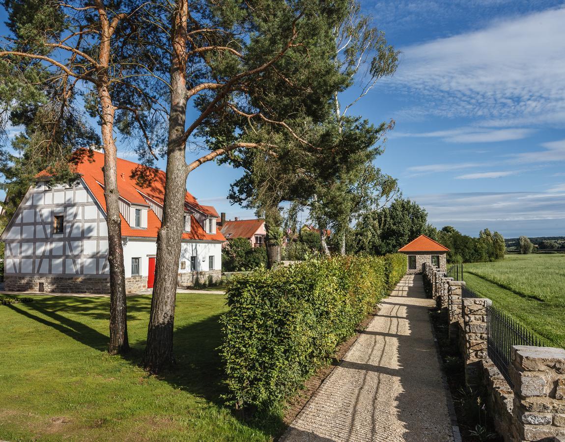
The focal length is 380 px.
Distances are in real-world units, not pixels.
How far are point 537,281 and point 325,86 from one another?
25288 millimetres

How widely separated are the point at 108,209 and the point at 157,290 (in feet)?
9.25

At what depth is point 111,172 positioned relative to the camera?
9.59 meters

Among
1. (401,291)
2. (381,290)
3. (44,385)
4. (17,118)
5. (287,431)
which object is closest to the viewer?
(287,431)

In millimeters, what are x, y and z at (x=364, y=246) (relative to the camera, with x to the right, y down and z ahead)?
(8597, 2659, 40031)

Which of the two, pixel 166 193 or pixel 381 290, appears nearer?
pixel 166 193

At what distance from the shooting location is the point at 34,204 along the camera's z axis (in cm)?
2359

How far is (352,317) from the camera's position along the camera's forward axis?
9859 millimetres

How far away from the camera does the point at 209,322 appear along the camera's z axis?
1338 centimetres

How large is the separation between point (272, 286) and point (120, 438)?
9.36ft

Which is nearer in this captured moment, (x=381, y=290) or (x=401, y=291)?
(x=381, y=290)

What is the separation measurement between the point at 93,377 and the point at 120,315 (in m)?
1.90

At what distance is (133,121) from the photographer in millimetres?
11672

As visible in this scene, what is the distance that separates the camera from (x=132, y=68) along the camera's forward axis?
1091cm

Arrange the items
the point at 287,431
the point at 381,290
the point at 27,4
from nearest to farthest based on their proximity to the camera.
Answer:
the point at 287,431 < the point at 27,4 < the point at 381,290

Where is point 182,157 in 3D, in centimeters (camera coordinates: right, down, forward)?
(-227, -143, 863)

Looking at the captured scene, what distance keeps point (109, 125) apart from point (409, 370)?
909 centimetres

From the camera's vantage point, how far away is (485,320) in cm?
688

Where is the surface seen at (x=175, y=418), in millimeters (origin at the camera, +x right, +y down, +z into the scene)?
(-1576, 2909, 5617)

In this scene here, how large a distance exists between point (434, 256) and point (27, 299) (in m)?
34.4

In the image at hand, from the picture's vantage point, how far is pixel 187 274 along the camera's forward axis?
27156 millimetres

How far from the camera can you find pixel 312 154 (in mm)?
9820
